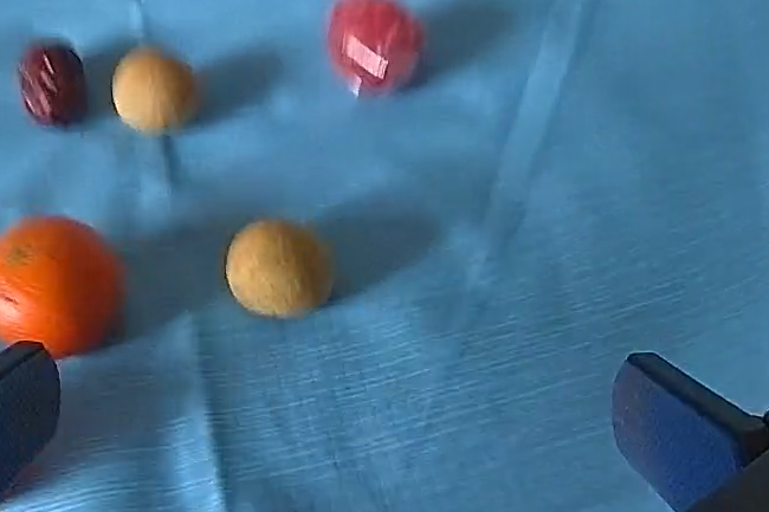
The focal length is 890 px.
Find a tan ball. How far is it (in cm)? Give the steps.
Pixel: (278, 264)
Opposite edges: (223, 269), (333, 269)
Apparent size = 333 - 223 = 110 px
Actual size ≈ 2.7 cm
Depth = focal length · actual size / apparent size = 890 · 2.7 / 110 = 21.8 cm
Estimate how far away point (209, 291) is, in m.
0.225
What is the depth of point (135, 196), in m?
0.249
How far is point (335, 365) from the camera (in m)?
0.209
